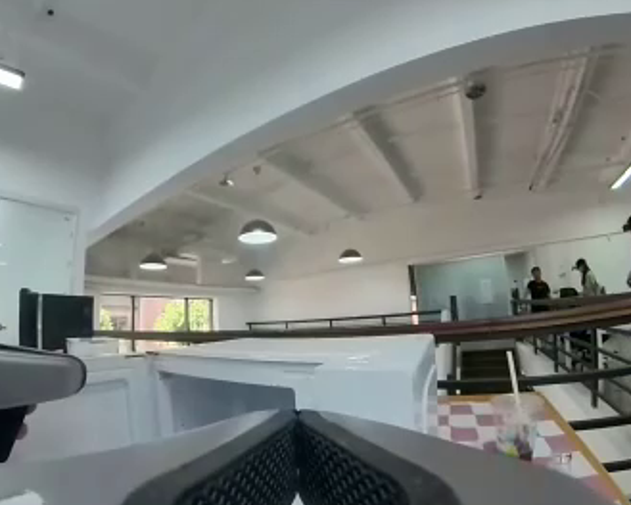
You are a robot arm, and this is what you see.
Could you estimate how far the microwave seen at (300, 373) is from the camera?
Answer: Maybe 0.31 m.
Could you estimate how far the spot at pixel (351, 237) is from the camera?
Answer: Maybe 5.66 m.
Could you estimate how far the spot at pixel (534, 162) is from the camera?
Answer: Maybe 3.93 m.
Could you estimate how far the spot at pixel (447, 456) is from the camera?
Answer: Maybe 0.07 m.
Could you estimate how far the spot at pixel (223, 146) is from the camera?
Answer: Maybe 1.74 m.
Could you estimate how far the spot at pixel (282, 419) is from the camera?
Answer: Maybe 0.10 m.
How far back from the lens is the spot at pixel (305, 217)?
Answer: About 5.70 m.
